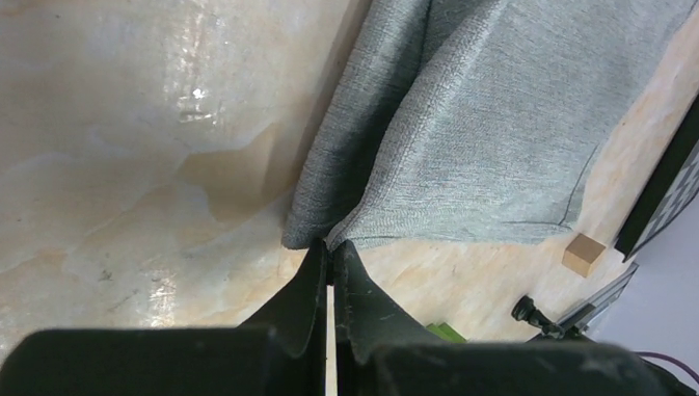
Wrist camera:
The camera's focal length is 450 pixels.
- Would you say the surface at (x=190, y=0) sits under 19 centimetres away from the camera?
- Yes.
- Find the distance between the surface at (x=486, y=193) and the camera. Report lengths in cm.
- 22 centimetres.
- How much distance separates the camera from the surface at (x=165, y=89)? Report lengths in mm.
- 102 millimetres.
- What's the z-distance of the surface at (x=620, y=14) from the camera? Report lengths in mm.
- 234 millimetres.
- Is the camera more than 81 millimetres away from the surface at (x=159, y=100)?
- Yes.
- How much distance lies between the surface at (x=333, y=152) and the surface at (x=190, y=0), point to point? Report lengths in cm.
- 6 centimetres.
